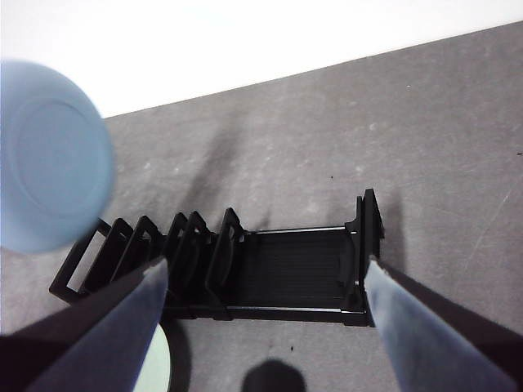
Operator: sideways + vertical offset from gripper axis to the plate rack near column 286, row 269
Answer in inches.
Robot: 0.9 in right, then 6.8 in down.
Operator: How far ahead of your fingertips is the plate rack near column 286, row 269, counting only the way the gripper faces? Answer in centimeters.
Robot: ~26.7 cm.
